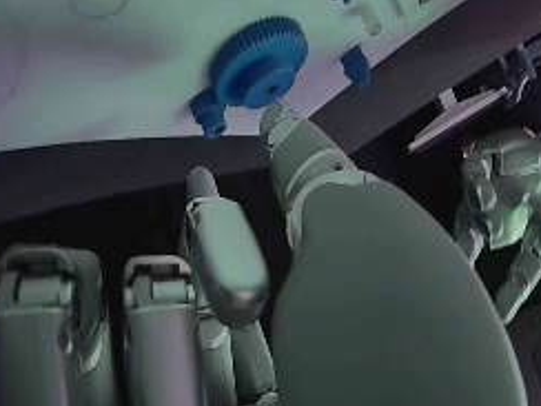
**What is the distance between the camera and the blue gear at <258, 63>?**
15.2 cm

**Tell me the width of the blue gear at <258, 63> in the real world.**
5.7 cm

